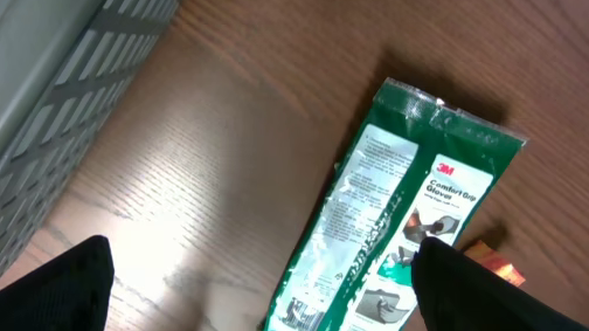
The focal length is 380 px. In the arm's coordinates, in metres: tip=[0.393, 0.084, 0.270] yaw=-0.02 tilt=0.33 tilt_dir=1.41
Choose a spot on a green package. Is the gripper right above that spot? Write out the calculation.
Green package: at (427, 159)
Spot straight below the gripper: (245, 120)
Offset right in the image ≈ 0.164 m
Offset up in the image ≈ -0.030 m
Image right, in the arm's axes = (cos(yaw), sin(yaw)) = (cos(-0.02), sin(-0.02)) = (1.000, -0.020)
Image up, in the arm's axes = (-sin(yaw), cos(yaw)) = (0.020, 1.000)
Move = offset right × image right + offset up × image up = 0.164 × (1.000, -0.020) + (-0.030) × (0.020, 1.000) = (0.163, -0.033) m
New position = tip + move = (0.393, 0.084) + (0.163, -0.033) = (0.556, 0.051) m
Length of the move = √(0.163² + (-0.033)²) = 0.166 m
Lined up (within 0.02 m)? 0.166 ≥ 0.02, so no
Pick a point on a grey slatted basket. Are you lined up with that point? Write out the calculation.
Grey slatted basket: at (71, 77)
Spot straight below the gripper: (245, 120)
Offset right in the image ≈ -0.084 m
Offset up in the image ≈ 0.042 m
Image right, in the arm's axes = (cos(yaw), sin(yaw)) = (cos(-0.02), sin(-0.02)) = (1.000, -0.020)
Image up, in the arm's axes = (-sin(yaw), cos(yaw)) = (0.020, 1.000)
Move = offset right × image right + offset up × image up = -0.084 × (1.000, -0.020) + 0.042 × (0.020, 1.000) = (-0.083, 0.044) m
New position = tip + move = (0.393, 0.084) + (-0.083, 0.044) = (0.310, 0.128) m
Length of the move = √((-0.083)² + 0.044²) = 0.094 m
Lined up (within 0.02 m)? 0.094 ≥ 0.02, so no
